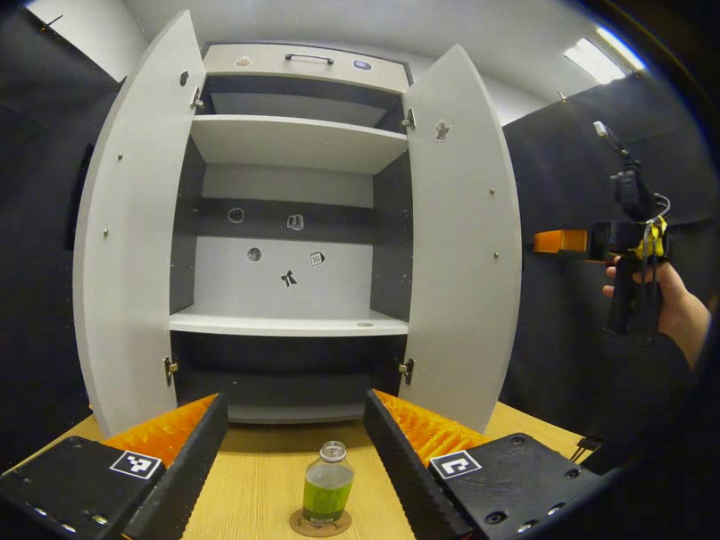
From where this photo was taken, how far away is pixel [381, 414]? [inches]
Pixel [381, 414] sits about 4.9 inches away.
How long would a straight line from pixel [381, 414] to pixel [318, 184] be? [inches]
I'd say 27.9 inches.
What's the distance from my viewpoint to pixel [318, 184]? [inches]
29.0 inches.
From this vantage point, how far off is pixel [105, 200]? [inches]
Looks like 7.0 inches.
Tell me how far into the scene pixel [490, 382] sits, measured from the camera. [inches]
Depth: 12.6 inches.
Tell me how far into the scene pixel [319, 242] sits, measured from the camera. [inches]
That's 29.3 inches.
